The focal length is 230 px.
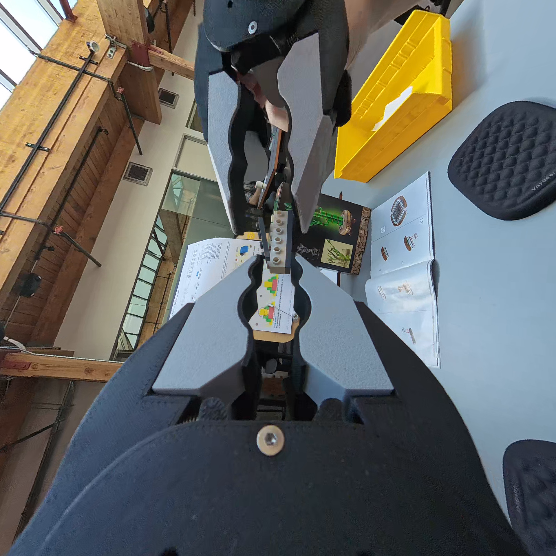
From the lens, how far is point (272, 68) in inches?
6.20

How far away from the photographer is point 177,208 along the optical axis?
4658mm

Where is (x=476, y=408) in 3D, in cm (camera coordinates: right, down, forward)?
(27.8, 18.2, 32.6)

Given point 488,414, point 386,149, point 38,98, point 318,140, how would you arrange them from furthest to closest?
point 38,98 > point 386,149 > point 488,414 > point 318,140

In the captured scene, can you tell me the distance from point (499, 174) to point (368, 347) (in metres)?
0.432

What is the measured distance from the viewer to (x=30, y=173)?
2760 mm

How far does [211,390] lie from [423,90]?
0.763 m

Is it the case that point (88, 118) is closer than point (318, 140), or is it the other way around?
point (318, 140)

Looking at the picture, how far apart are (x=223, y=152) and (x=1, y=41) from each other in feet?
17.739

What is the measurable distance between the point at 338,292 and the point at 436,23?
71.0cm

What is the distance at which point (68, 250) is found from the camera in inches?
146.79

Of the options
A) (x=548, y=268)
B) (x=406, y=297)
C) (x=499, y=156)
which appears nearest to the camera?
(x=548, y=268)

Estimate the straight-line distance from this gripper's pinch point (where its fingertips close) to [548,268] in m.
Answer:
0.356

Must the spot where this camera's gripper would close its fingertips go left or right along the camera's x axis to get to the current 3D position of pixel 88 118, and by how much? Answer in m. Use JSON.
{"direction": "left", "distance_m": 2.582}

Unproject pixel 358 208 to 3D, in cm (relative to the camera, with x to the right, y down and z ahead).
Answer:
(22.1, -19.3, 64.5)

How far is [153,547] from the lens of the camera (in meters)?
0.038

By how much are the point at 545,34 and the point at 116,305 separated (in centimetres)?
463.9

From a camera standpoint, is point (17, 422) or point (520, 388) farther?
point (17, 422)

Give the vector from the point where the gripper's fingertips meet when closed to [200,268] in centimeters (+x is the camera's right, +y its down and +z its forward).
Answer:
(-25.5, -1.7, 61.4)

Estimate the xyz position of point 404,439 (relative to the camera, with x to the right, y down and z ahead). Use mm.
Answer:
(29, 37, 54)

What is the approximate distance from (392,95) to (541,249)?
1.846 feet

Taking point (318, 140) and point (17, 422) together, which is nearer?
point (318, 140)

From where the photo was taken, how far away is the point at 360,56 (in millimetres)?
2738

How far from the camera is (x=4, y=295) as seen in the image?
7.979ft

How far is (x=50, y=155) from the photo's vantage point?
9.493 ft

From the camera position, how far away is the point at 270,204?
11.266 feet

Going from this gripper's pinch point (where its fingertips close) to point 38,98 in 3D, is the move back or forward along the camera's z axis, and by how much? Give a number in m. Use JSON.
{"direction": "forward", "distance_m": 2.902}
